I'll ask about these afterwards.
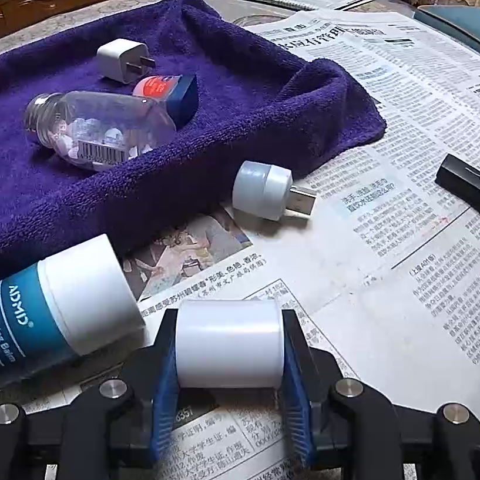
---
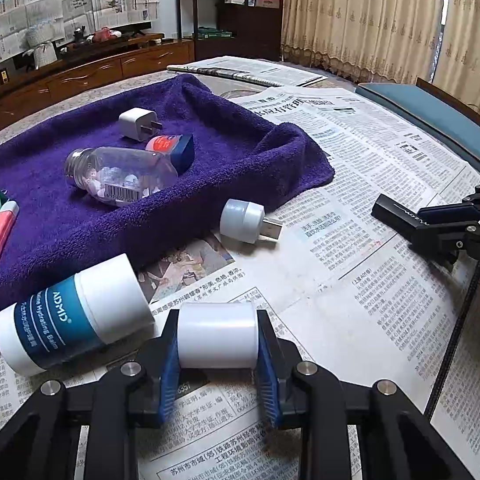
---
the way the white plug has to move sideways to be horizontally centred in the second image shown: right.
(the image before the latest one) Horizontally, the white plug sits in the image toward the left.
